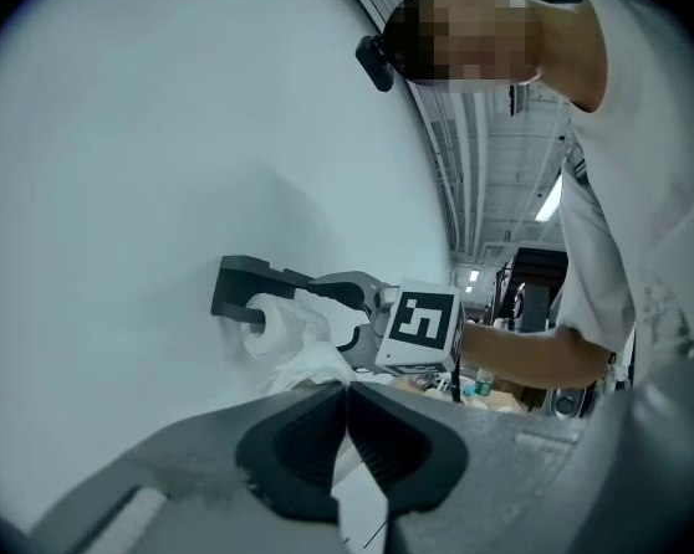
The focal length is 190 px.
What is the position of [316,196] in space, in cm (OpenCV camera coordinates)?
(-7.4, -19.7, 43.8)

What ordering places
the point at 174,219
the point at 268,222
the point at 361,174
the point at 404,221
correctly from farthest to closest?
the point at 404,221 → the point at 361,174 → the point at 268,222 → the point at 174,219

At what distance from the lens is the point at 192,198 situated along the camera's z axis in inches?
8.94

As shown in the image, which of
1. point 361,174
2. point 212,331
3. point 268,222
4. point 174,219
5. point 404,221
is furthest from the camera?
point 404,221

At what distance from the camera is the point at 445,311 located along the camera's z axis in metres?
0.16

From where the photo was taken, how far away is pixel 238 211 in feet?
0.96

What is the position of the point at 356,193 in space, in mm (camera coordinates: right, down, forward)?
(31, -268, 572)

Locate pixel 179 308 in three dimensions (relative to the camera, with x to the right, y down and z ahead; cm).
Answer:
(-25.9, 4.8, 23.0)

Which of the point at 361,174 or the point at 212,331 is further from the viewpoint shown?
the point at 361,174

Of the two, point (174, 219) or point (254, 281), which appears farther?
point (254, 281)

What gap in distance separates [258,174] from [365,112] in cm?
54.2

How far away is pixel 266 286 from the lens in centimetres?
34.4

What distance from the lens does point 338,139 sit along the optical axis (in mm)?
474

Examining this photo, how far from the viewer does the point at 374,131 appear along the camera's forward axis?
0.64 metres

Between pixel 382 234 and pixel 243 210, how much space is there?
56.1 centimetres

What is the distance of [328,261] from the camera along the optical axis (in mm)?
504

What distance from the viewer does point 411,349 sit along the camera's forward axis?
0.527 feet

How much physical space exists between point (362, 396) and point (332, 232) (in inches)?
18.03

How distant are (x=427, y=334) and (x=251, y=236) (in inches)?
12.69

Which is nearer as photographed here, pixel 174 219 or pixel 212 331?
pixel 174 219

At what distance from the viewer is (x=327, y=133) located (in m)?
0.43

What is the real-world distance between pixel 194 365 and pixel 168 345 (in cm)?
5.9

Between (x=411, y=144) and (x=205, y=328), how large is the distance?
1.32m
